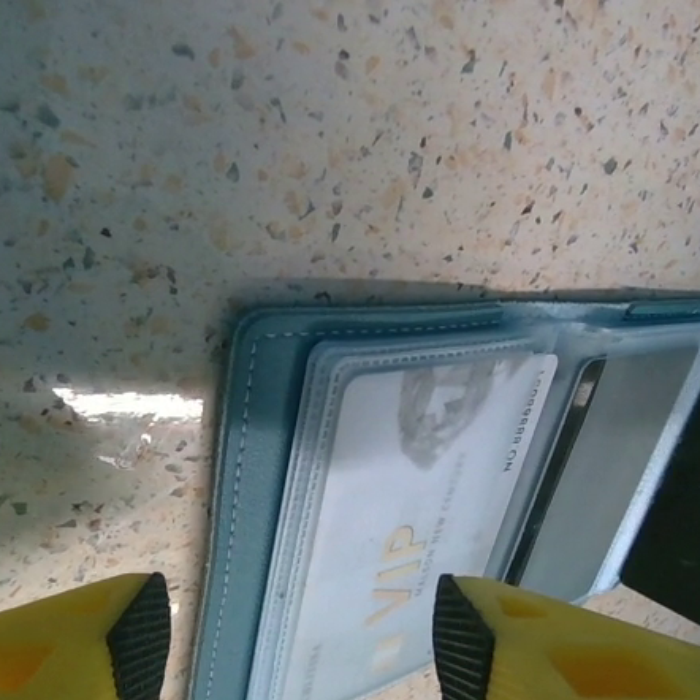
1. If the camera swivels sideways, in which direction, right or left, is the grey card @ [610, 461] lost before it is ever centred?
left
2. If you swept your gaze across the photo from one side edge to the other, which edge, right or left, should you start from to reach the grey card @ [610, 461] as early as possible?
right
